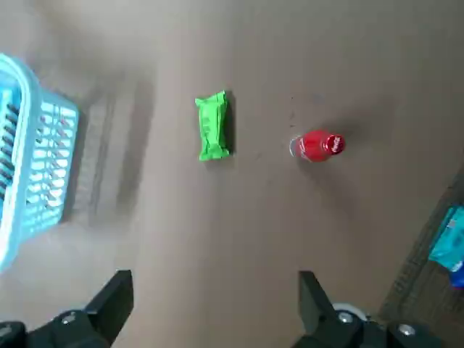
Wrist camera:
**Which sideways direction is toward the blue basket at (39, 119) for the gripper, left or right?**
left

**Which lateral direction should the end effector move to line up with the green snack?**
left

